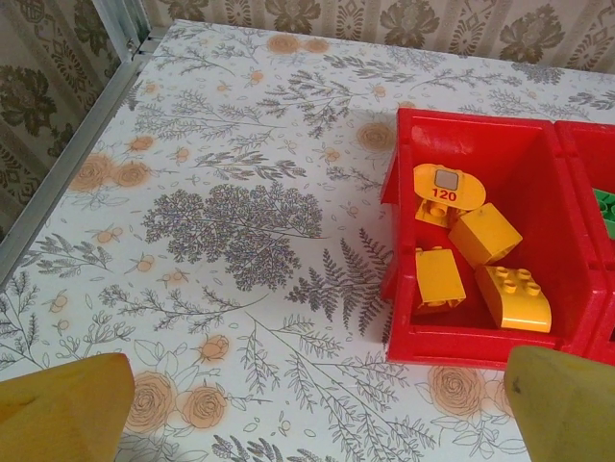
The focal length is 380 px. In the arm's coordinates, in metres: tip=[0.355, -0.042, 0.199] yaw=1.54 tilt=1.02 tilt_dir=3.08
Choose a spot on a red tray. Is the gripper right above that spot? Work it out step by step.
Red tray: at (452, 348)
Where the gripper would land: (306, 431)
Offset right in the picture ≈ 0.093 m
Offset up in the picture ≈ 0.043 m
Picture right, in the arm's axes = (cos(yaw), sin(yaw)) = (cos(1.54), sin(1.54)) = (0.031, 1.000)
Picture up, in the arm's axes = (-sin(yaw), cos(yaw)) = (-1.000, 0.031)
Move = offset right × picture right + offset up × picture up = 0.093 × (0.031, 1.000) + 0.043 × (-1.000, 0.031) = (-0.040, 0.094) m
Target = tip + move = (0.355, -0.042) + (-0.040, 0.094) = (0.315, 0.052) m
Length of the move = √((-0.040)² + 0.094²) = 0.102 m
Lined up (within 0.02 m)? 0.102 ≥ 0.02, so no
